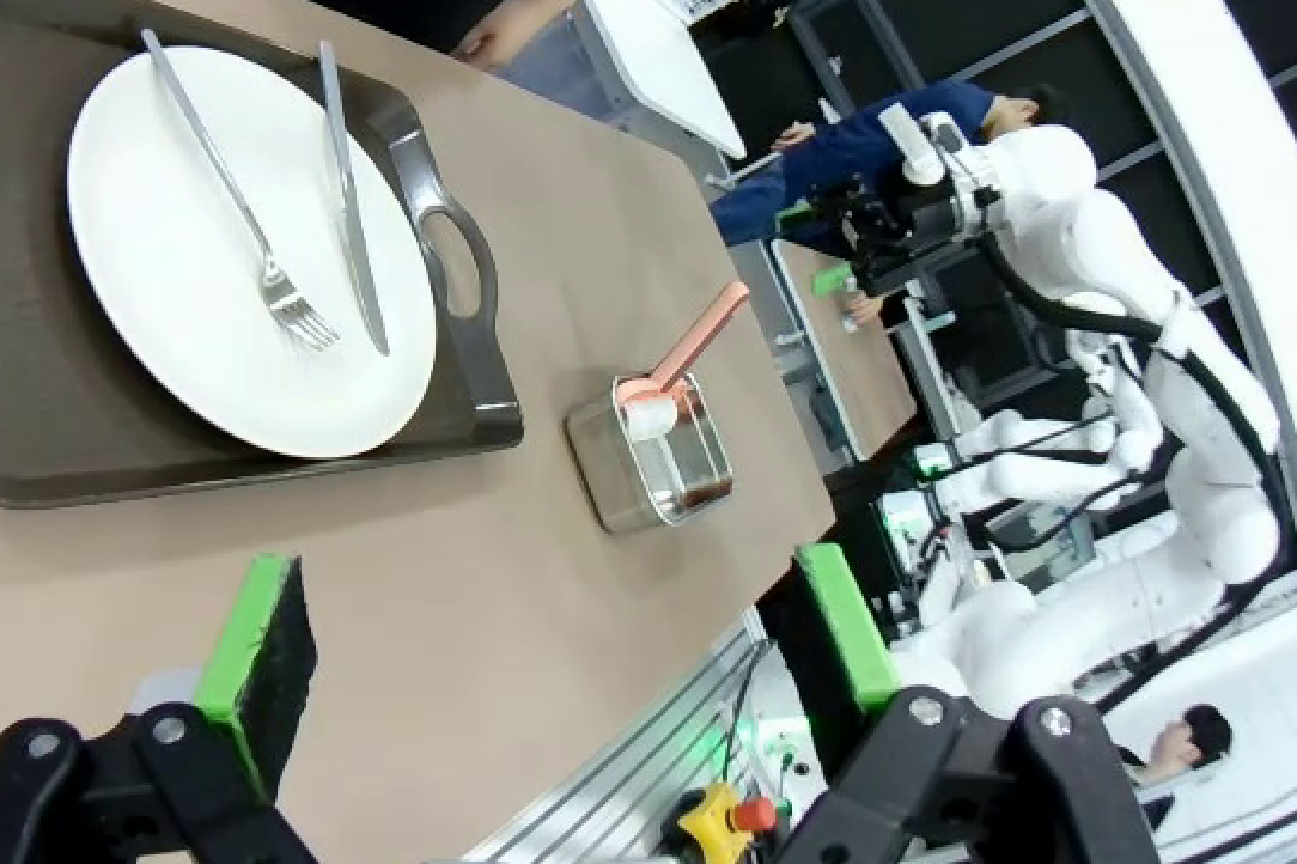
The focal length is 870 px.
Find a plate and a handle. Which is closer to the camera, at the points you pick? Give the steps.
Plate: at (168, 252), depth: about 41.3 cm
Handle: at (733, 295), depth: about 68.1 cm
Comparison: 41.3 < 68.1
Answer: plate
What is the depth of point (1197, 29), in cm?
313.7
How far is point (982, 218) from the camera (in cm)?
76.5
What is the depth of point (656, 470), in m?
0.782
